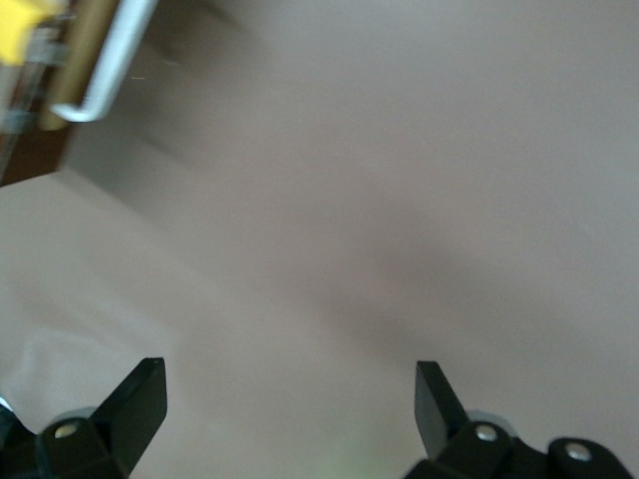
Q: Is the block at <8, 15> located at the right of the gripper, in this picture?
[1] Yes
[2] No
A: 2
Q: Approach-axis distance from fingertips to the block at <8, 15>, please.
[1] 9.4 centimetres
[2] 18.8 centimetres
A: 2
Q: Along the gripper frame's vertical axis, how far is the block at <8, 15> from where the gripper points?
[1] 19.5 centimetres up
[2] 19.5 centimetres down
A: 1
